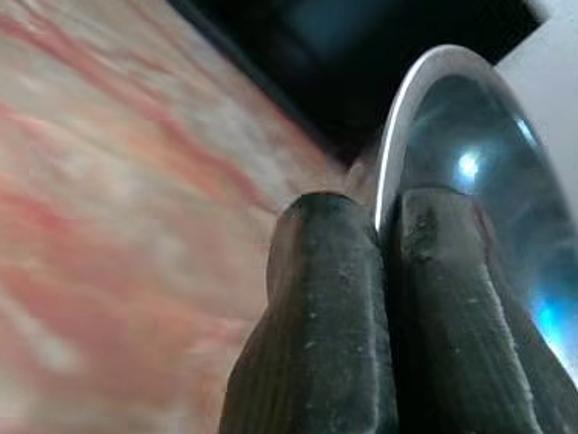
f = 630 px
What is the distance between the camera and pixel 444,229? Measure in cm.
8.4
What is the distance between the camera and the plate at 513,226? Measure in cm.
21.0
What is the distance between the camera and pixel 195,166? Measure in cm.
50.5
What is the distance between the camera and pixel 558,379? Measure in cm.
6.2
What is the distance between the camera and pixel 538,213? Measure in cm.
21.2
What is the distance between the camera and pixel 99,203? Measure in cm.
35.7
